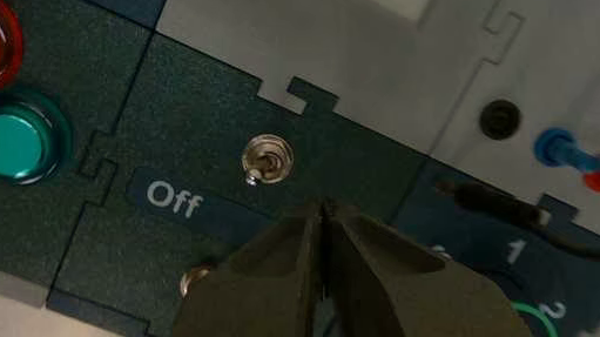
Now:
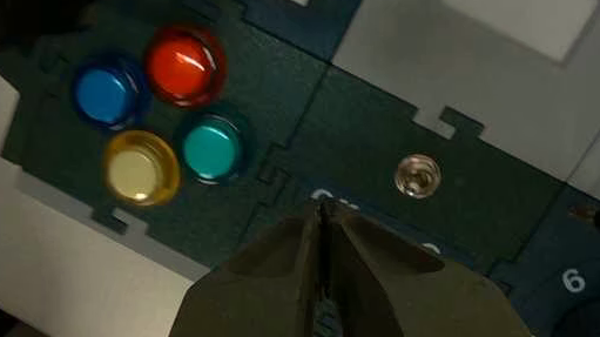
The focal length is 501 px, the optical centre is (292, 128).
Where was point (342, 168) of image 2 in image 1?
[180, 155]
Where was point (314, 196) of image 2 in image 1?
[150, 190]
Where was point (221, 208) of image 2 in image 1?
[38, 212]
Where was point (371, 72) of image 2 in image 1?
[204, 39]
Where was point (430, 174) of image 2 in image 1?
[279, 156]
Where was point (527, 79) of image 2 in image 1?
[381, 42]
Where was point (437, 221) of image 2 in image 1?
[293, 207]
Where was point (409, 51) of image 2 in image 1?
[246, 13]
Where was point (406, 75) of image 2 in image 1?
[246, 42]
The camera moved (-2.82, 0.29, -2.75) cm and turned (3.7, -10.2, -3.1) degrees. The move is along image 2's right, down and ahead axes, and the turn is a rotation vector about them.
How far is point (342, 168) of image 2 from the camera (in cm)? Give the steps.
Match in image 1: (180, 155)
Lens distortion: small
With the camera's turn undone = (180, 155) rotated by (-3.7, 10.2, 3.1) degrees = (269, 183)
Parallax in x = 269 - 342 = -73 px
Pixels from centre = 269 - 292 = -23 px
Depth = (focal length · move right - pixels from centre · move ahead) / parallax = (501 · (-2.82) - (-23) · (-2.75)) / (-73) = (-1412.82 - 63.25) / (-73) = -1476.07 / (-73) = 20.2 cm
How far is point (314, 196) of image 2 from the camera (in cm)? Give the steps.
Match in image 1: (150, 190)
Lens distortion: small
With the camera's turn undone = (150, 190) rotated by (-3.7, 10.2, 3.1) degrees = (238, 215)
Parallax in x = 238 - 314 = -76 px
Pixels from centre = 238 - 292 = -54 px
Depth = (focal length · move right - pixels from centre · move ahead) / parallax = (501 · (-2.82) - (-54) · (-2.75)) / (-76) = (-1412.82 - 148.5) / (-76) = -1561.32 / (-76) = 20.5 cm
